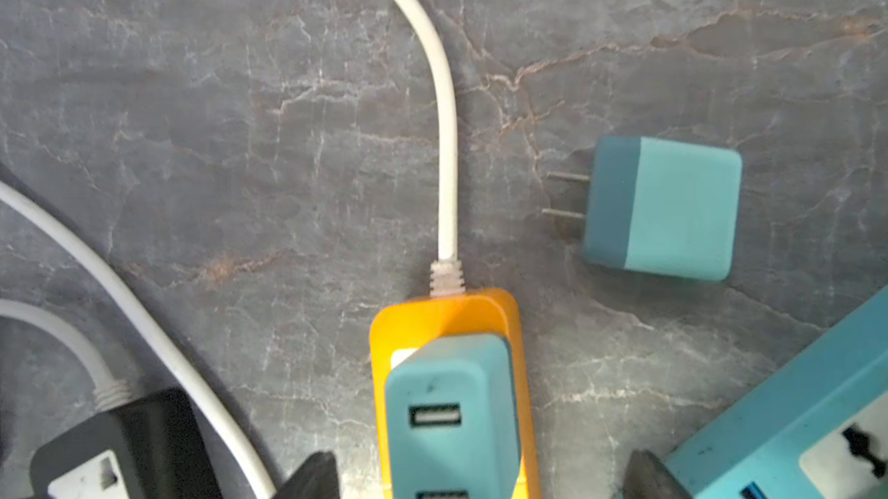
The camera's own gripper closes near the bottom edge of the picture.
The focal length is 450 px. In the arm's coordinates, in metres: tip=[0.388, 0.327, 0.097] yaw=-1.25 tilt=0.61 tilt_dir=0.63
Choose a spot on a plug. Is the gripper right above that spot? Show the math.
Plug: at (453, 445)
Where the gripper would land: (479, 465)
Gap right in the image ≈ -0.006 m
Gap up in the image ≈ 0.004 m
Image right, in the arm's axes = (cos(yaw), sin(yaw)) = (cos(-1.25), sin(-1.25)) = (0.315, -0.949)
Image up, in the arm's axes = (-sin(yaw), cos(yaw)) = (0.949, 0.315)
Move = gap right * image right + gap up * image up = -0.006 * (0.315, -0.949) + 0.004 * (0.949, 0.315) = (0.002, 0.007) m
Goal = tip + move = (0.388, 0.327) + (0.002, 0.007) = (0.390, 0.334) m
Distance to move = sqrt(0.002^2 + 0.007^2) = 0.007 m
Lined up (within 0.02 m)? 0.007 < 0.02, so yes
